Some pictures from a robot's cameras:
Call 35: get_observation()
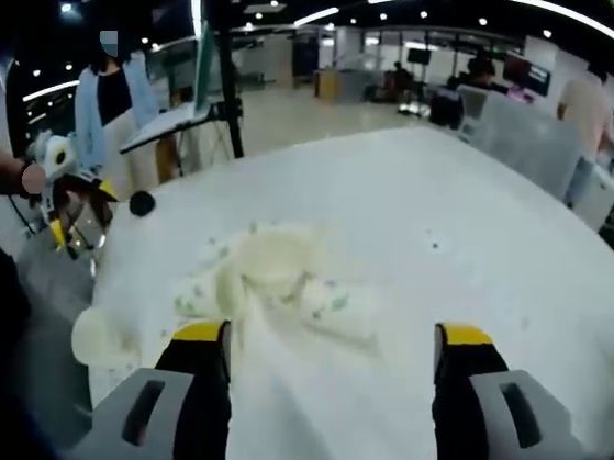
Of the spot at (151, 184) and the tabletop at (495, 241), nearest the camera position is the tabletop at (495, 241).
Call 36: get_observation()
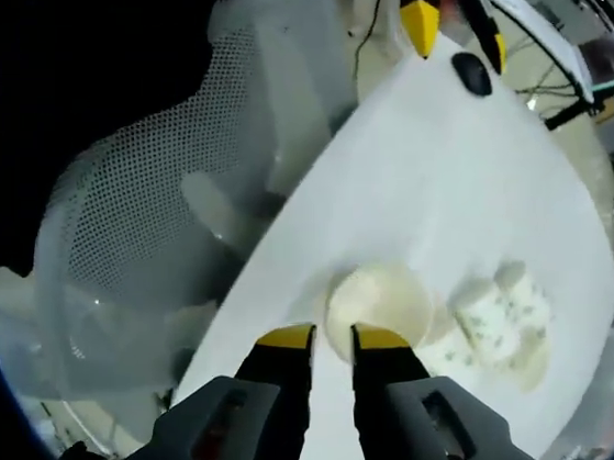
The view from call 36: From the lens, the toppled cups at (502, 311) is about 16.1 centimetres away.
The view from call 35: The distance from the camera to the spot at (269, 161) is 59.3 centimetres.
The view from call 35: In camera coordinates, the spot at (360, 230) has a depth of 37.3 centimetres.
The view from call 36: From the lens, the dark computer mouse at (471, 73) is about 23.1 centimetres away.
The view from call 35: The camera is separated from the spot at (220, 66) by 52.0 centimetres.
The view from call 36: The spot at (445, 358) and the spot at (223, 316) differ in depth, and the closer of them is the spot at (445, 358).
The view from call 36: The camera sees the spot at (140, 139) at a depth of 11.5 centimetres.
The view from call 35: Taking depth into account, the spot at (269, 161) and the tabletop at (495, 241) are 55.7 centimetres apart.
